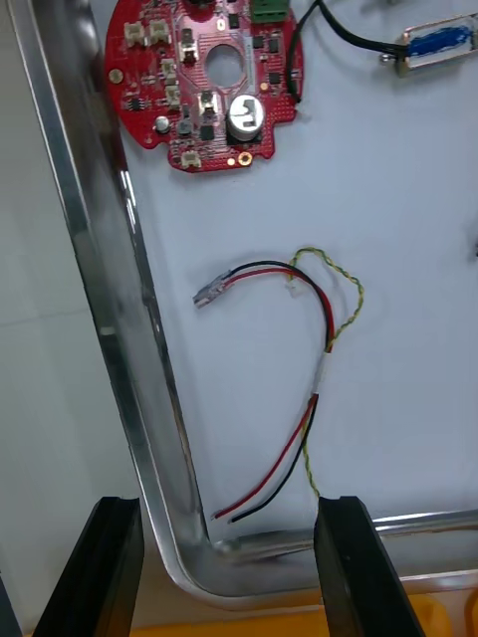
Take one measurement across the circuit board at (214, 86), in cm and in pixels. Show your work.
Physical size ≈ 8.1 cm
Endpoints: (109, 86), (285, 86)
Size in the image = 285 - 109 = 176 px
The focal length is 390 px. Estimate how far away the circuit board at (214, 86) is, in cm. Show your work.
Depth = focal length · physical size / size in the image = 390 · 8.1 / 176 = 17.9 cm
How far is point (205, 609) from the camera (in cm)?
25.7
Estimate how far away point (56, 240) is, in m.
0.210
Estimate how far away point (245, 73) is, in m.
0.180
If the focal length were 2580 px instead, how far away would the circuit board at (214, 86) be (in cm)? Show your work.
Depth = focal length · physical size / size in the image = 2580 · 8.1 / 176 = 118.7 cm
